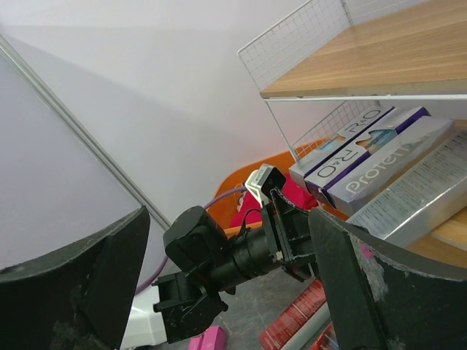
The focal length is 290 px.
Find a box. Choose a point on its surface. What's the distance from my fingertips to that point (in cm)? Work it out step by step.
Where the fingertips would meet: pixel (228, 215), depth ≈ 14.9 cm
Box: pixel (354, 127), depth ≈ 45.3 cm
Ahead = object depth - fingertip depth = 45.3 - 14.9 = 30.4 cm
Right of the fingertips ≈ 19.7 cm
Down from the fingertips ≈ -9.7 cm
Total distance = sqrt(ahead^2 + right^2 + down^2) = sqrt(30.4^2 + 19.7^2 + (-9.7)^2) = 37.5 cm
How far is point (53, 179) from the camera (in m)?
0.887
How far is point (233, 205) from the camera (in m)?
0.884
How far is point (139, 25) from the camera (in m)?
0.711
